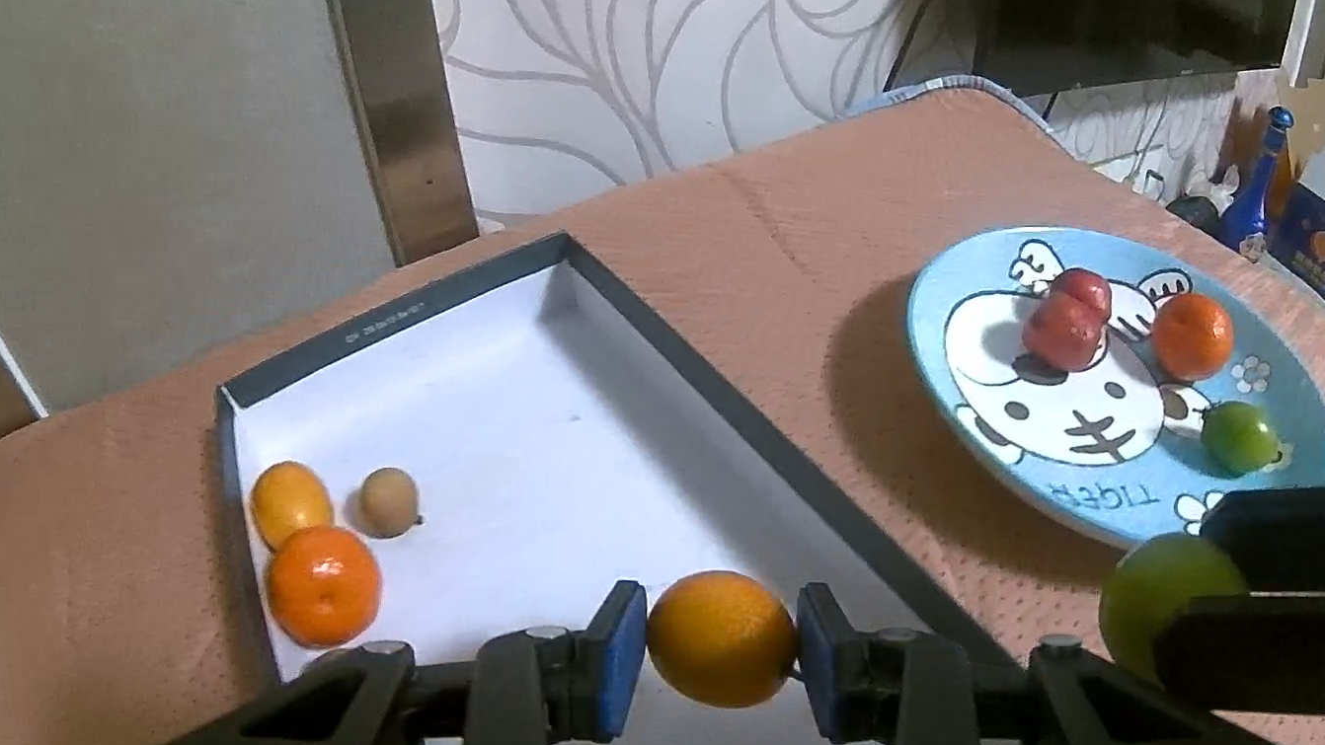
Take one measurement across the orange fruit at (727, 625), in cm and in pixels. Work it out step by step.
Physical size ~ 2.8 cm
Opposite edges: (692, 697), (751, 579)
Apparent size = sqrt((751 - 692)**2 + (697 - 579)**2) = 132 px
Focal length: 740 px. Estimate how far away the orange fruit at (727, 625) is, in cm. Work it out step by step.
Depth = focal length * physical size / apparent size = 740 * 2.8 / 132 = 15.7 cm
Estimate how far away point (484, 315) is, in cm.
31.7
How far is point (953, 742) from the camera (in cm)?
7.4
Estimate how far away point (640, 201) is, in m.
0.42
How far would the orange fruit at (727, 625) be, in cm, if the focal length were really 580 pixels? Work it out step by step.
Depth = focal length * physical size / apparent size = 580 * 2.8 / 132 = 12.3 cm
